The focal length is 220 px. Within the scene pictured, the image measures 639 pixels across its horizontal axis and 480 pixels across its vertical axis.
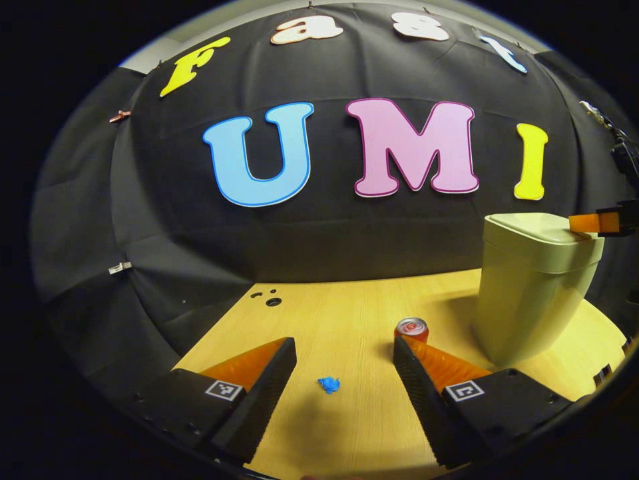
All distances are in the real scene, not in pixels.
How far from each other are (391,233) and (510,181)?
0.431 meters

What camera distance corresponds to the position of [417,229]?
0.564m

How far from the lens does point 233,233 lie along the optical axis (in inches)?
25.20

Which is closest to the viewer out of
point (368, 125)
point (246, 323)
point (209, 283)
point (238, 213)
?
point (368, 125)

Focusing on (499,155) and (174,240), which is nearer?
(499,155)

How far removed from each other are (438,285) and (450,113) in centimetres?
59.7

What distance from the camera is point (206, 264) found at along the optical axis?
0.696 meters

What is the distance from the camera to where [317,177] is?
1.784ft

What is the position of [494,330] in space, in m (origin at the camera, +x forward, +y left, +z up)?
(0.255, -0.310, -0.185)

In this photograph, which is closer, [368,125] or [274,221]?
[368,125]

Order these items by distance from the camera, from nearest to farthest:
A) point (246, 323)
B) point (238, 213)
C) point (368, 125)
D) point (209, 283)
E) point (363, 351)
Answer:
point (363, 351) < point (368, 125) < point (246, 323) < point (238, 213) < point (209, 283)

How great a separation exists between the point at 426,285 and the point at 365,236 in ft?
0.894

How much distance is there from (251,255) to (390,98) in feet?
2.230

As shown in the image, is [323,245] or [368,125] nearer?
[368,125]

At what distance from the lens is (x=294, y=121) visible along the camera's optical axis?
0.489 metres

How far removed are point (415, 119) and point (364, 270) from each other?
534 millimetres

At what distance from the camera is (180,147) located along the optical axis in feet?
1.747

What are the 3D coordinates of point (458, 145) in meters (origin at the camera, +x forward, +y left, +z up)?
(0.437, -0.366, 0.299)

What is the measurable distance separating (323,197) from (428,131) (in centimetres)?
35.9

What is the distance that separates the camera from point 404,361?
0.362 feet

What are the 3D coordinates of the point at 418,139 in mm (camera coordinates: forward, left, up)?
(458, -249, 305)

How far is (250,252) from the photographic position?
67.5 centimetres

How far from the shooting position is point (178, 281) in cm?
65.8
